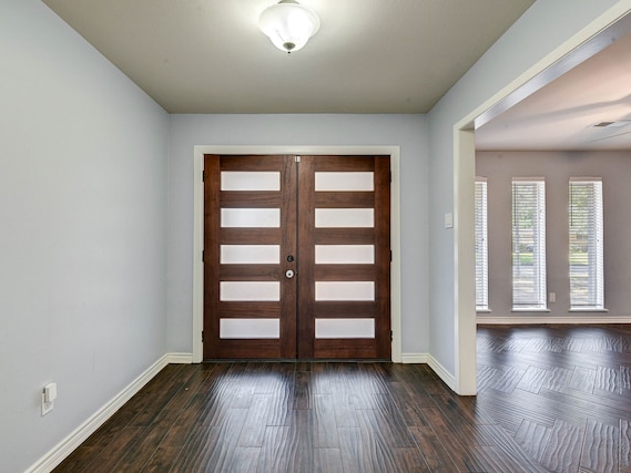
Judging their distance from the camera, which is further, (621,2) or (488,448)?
(488,448)

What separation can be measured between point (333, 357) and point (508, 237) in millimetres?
3584

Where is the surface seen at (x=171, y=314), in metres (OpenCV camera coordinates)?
(-1.51, 0.81, 3.71)

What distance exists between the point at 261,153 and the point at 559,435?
133 inches

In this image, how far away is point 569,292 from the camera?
5.65 m

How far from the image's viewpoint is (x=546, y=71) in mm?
1949

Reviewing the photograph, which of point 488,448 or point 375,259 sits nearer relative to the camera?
point 488,448

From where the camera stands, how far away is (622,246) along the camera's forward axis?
569 centimetres

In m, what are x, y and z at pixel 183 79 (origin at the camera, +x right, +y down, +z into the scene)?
(-1.09, -1.30, 2.93)

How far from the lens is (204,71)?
2.79 meters

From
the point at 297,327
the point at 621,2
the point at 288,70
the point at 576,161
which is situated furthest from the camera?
the point at 576,161

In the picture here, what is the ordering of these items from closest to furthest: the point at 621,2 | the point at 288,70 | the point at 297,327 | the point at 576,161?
1. the point at 621,2
2. the point at 288,70
3. the point at 297,327
4. the point at 576,161

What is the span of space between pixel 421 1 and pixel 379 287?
8.51 feet

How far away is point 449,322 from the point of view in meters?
3.23

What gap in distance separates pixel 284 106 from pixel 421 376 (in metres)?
2.93

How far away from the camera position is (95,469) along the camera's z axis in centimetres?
198

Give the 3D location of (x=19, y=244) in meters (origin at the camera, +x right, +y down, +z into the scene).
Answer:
(-1.49, 0.04, 1.77)

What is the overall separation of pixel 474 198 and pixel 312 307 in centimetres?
189

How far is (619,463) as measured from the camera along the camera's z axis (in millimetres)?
2105

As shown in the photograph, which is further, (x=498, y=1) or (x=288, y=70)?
(x=288, y=70)

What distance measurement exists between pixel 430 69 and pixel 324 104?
107 cm

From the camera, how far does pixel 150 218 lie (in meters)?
3.31

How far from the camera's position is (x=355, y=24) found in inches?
86.7
